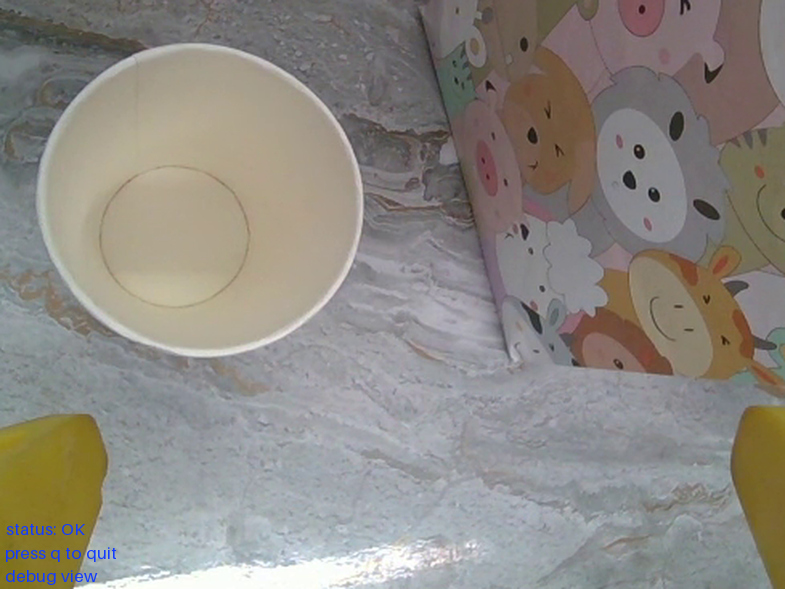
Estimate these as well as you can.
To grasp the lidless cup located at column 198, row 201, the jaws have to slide left.
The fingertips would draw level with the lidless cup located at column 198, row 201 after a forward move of 18.0cm.
